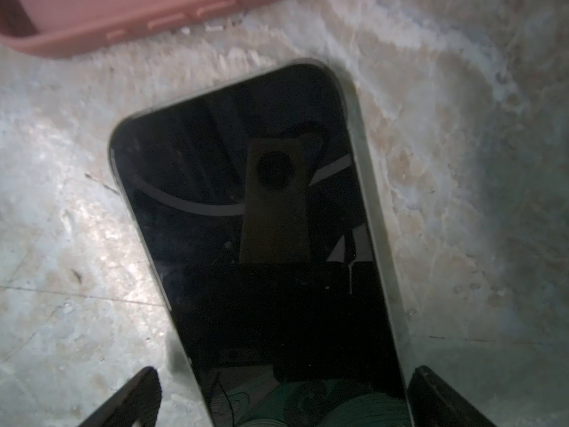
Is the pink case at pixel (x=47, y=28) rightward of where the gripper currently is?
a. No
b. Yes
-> a. No
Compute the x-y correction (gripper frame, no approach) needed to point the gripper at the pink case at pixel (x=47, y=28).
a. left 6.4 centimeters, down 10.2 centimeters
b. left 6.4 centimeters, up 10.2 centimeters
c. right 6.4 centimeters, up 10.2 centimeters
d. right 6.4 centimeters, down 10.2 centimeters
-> b. left 6.4 centimeters, up 10.2 centimeters
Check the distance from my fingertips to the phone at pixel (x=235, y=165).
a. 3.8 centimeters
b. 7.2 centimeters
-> b. 7.2 centimeters
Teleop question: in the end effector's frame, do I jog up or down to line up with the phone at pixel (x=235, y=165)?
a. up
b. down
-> a. up
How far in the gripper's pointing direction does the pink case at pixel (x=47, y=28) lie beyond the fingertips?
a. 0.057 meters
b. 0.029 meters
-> b. 0.029 meters
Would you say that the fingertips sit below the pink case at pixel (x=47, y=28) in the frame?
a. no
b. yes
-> b. yes
